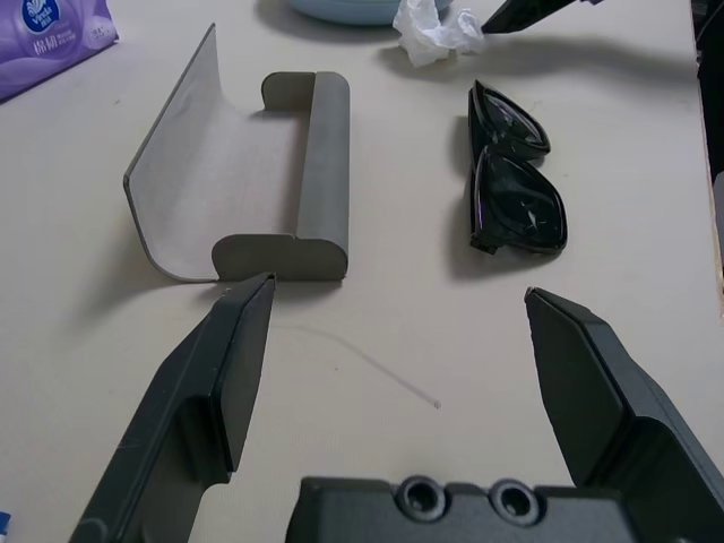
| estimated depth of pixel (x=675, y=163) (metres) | 0.278 |
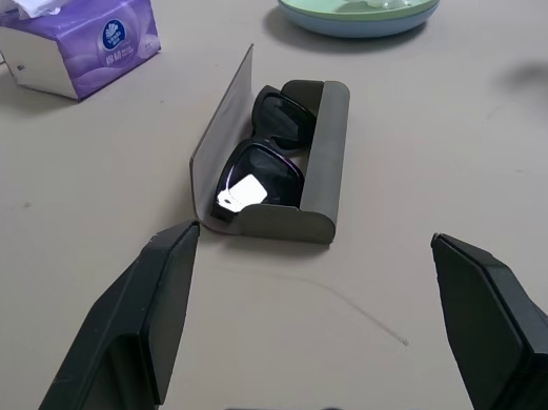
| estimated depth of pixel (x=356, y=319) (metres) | 0.218 |
